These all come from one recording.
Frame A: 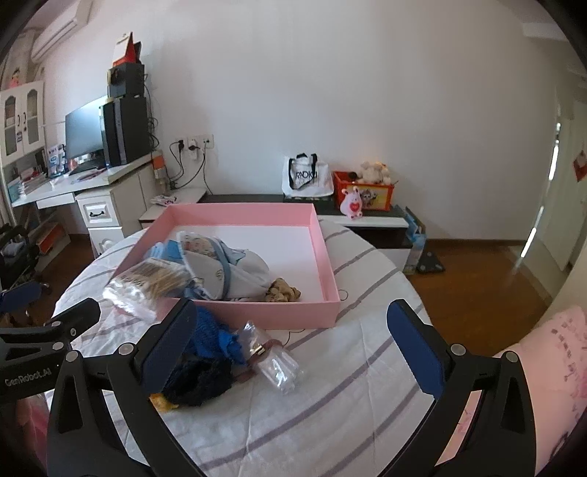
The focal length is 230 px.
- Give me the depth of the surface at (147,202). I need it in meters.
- 1.144 m
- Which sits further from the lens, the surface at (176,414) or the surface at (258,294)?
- the surface at (258,294)
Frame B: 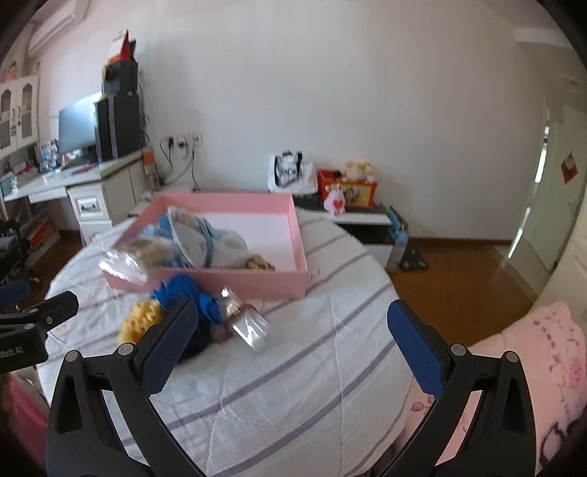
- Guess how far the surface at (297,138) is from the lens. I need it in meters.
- 1.273 m
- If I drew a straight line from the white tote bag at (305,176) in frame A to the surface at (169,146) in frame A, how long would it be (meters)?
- 0.881 m
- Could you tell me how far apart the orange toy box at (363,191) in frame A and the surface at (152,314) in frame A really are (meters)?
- 1.199 m
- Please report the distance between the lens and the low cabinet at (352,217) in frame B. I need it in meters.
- 1.226 m
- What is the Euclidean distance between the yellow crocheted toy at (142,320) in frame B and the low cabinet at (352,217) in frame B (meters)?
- 1.170 m
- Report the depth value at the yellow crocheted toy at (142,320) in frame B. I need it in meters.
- 0.185 m
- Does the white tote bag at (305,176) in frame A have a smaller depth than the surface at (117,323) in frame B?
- nope
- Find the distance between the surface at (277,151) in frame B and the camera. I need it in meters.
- 1.310 m
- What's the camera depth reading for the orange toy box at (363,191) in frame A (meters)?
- 1.197 m
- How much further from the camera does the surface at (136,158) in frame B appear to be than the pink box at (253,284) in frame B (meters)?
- 0.808 m
